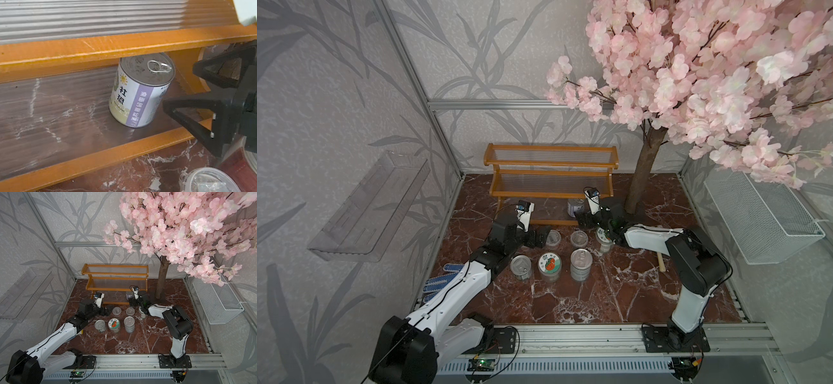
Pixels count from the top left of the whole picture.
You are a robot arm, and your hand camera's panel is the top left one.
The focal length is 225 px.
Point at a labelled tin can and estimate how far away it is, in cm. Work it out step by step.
Location: (140, 92)
Opposite edges: (114, 82), (163, 94)
Apparent size = √((163 − 114)² + (94 − 82)²) = 50 px
True size ≈ 6.6 cm
Distance = focal length × true size ÷ apparent size = 225 × 6.6 ÷ 50 = 29.7 cm
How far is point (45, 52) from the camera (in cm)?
17.7
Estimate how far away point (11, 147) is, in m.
0.296
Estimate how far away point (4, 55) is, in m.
0.167
